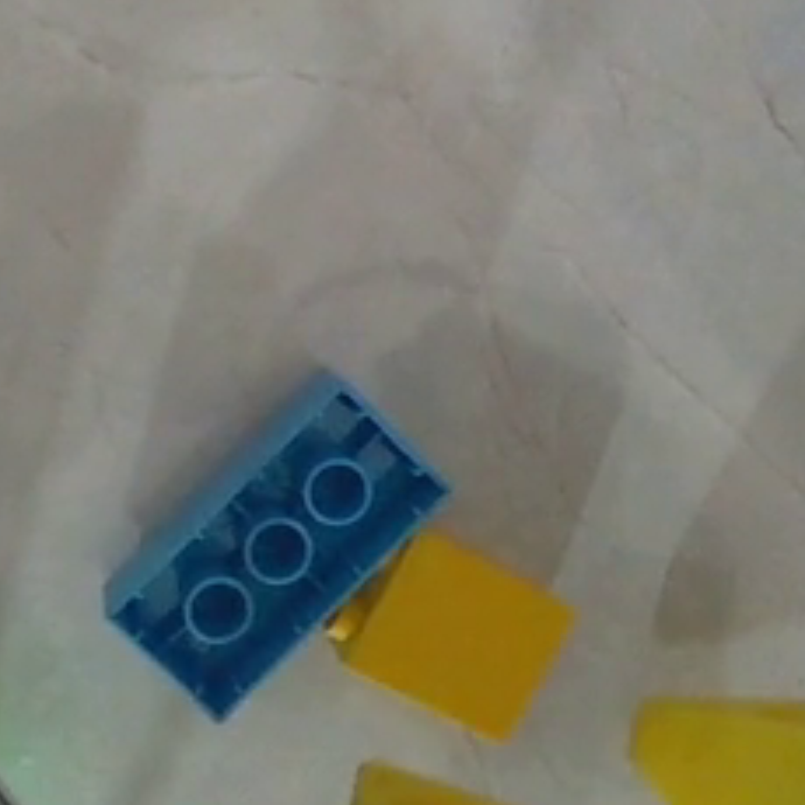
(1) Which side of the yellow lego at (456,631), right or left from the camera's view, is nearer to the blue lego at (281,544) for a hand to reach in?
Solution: left
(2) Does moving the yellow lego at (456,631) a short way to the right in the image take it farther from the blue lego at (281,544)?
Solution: yes
